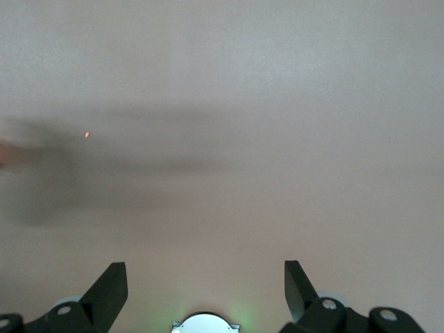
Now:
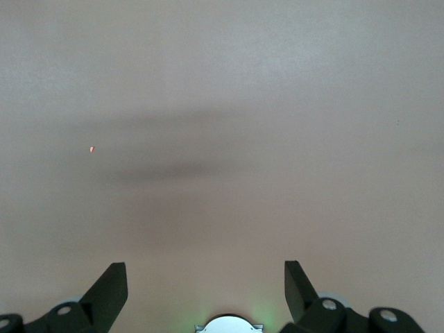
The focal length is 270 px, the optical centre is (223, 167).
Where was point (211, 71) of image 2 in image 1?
[216, 70]
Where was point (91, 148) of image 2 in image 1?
[86, 134]
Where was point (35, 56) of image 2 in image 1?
[39, 34]
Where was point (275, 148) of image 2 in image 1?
[270, 153]
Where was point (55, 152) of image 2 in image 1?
[48, 133]
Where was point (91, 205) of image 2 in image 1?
[80, 191]
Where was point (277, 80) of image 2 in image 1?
[280, 87]
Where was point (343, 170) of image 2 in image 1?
[333, 180]
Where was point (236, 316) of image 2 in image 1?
[214, 315]
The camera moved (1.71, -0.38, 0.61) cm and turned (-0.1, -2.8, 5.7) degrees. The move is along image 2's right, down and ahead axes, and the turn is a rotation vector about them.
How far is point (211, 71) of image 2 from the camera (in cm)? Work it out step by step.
In image 1: (216, 70)
Lens distortion: small
Without the rotation = (216, 70) rotated by (0.1, 2.8, -5.7) degrees = (220, 70)
Parallax in x = 220 - 211 = 9 px, too small to triangulate
Depth ~ 53.2 cm
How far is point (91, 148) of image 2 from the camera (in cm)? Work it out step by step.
In image 1: (86, 134)
Lens distortion: small
Without the rotation = (86, 134) rotated by (0.1, 2.8, -5.7) degrees = (100, 147)
Parallax in x = 100 - 91 = 9 px, too small to triangulate
Depth ~ 59.1 cm
